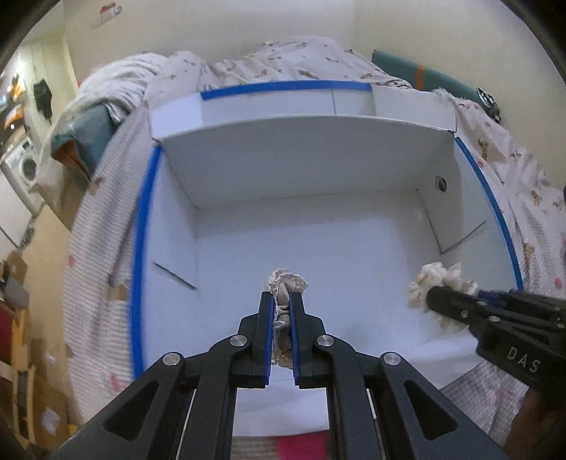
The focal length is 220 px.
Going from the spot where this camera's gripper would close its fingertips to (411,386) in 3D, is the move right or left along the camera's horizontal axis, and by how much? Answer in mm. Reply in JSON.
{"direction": "right", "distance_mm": 43}

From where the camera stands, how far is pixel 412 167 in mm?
236

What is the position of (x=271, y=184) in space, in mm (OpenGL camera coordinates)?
(-10, 66, -248)

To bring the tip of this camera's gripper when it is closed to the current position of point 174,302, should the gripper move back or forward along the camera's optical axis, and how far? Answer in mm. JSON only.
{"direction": "forward", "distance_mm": 38}

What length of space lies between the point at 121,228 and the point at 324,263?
311mm

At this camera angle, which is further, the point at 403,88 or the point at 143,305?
the point at 403,88

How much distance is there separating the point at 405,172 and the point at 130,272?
40.2 cm

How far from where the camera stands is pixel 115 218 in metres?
0.286

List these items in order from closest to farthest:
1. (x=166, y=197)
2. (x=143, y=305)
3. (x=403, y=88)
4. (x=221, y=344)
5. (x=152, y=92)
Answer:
(x=221, y=344), (x=143, y=305), (x=166, y=197), (x=152, y=92), (x=403, y=88)

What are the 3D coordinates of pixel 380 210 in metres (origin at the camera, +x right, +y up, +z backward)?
(0.133, 0.040, -0.269)

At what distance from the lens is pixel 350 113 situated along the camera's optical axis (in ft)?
1.176

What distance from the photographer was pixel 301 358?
0.235 ft

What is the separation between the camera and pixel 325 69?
0.820m

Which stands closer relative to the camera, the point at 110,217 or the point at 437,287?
the point at 437,287

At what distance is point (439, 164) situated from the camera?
219mm

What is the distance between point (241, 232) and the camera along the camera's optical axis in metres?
0.258

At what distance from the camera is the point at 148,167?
151mm

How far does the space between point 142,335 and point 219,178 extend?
175mm

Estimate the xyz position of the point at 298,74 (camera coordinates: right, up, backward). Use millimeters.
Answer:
(80, 766, -787)

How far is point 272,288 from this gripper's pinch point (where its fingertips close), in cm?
1.3

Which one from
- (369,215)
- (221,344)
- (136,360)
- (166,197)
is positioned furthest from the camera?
(369,215)

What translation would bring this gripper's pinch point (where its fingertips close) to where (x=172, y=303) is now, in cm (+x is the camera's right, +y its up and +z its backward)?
(-9.2, -1.8, -3.3)

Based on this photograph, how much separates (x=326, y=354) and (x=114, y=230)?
0.356 metres

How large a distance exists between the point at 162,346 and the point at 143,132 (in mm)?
459

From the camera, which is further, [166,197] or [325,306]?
[325,306]

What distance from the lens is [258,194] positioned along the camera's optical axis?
264mm

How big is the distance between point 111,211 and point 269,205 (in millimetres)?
274
